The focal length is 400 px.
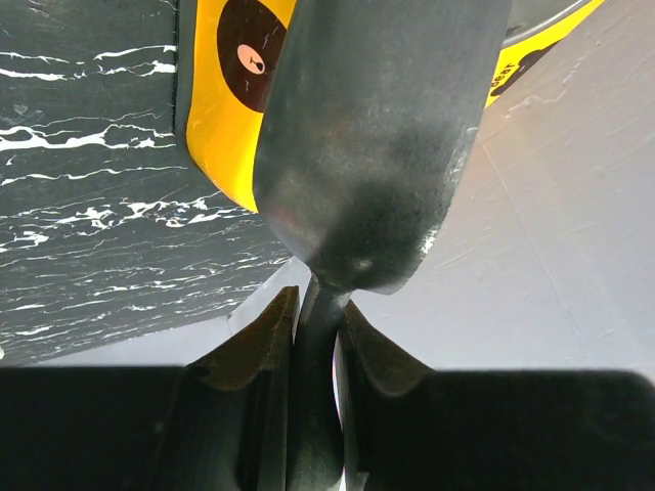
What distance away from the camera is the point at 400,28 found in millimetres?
80

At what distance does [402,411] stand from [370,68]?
0.068 m

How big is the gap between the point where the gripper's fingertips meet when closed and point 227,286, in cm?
55.6

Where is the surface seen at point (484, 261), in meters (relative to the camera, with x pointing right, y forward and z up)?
(0.145, 0.351, -0.011)

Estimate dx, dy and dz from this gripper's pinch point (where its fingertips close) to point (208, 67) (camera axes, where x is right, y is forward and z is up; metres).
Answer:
(-0.051, 0.040, 0.104)

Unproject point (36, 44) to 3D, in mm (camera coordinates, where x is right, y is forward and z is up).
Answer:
(-119, 166, 86)

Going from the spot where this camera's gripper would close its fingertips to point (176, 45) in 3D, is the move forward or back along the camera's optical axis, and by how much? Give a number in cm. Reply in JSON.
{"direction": "forward", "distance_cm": 3.9}

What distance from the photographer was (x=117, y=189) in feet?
0.946

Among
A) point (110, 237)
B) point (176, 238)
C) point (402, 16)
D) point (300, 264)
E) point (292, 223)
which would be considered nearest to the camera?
point (402, 16)

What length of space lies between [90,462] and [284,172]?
7.7 centimetres

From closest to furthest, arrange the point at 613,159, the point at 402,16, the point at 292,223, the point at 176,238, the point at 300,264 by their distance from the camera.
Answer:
1. the point at 402,16
2. the point at 292,223
3. the point at 613,159
4. the point at 176,238
5. the point at 300,264

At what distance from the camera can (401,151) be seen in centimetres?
8.6

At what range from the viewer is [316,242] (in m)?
0.100

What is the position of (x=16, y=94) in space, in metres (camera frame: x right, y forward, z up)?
(-0.142, 0.186, 0.072)

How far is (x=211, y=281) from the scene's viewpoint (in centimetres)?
61.8

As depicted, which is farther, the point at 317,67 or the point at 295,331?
the point at 295,331

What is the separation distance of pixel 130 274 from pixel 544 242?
1.399 feet

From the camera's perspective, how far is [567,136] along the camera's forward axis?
0.277 meters

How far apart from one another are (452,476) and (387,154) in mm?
68

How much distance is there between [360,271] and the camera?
9.9cm

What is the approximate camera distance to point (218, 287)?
0.670 meters

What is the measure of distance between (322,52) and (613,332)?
0.295 metres

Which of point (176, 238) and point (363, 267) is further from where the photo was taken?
point (176, 238)

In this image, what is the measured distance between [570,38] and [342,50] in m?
0.263

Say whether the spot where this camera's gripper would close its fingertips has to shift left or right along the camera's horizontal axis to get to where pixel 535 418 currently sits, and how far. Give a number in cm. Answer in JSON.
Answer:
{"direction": "right", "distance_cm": 1.9}

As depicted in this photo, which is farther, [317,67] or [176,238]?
[176,238]

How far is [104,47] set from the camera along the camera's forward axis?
178mm
